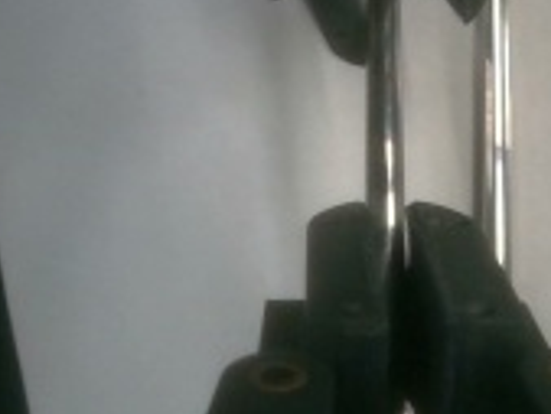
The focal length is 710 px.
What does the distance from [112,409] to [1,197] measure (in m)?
0.054

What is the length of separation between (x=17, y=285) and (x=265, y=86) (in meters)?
0.072

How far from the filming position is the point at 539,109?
6.31 inches

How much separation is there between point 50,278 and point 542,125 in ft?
0.388

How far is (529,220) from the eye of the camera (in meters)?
0.161

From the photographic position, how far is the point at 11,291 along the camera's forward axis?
0.542 feet

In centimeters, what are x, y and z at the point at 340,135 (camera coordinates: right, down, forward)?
(1.5, -1.6, 16.2)

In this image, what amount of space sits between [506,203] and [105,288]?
0.094 metres

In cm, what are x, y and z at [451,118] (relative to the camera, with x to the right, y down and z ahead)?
(4.1, -2.0, 16.1)

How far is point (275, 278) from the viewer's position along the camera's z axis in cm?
16.3

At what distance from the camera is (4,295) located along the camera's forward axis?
0.166 meters

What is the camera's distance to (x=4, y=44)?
0.164m

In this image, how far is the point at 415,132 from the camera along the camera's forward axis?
16.1cm

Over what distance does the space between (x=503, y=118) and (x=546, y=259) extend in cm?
3.4

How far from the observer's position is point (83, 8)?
163 mm

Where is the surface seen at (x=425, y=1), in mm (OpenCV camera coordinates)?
(35, -47, 160)

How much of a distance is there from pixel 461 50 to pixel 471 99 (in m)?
0.011

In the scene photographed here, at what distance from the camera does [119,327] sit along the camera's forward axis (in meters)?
0.164
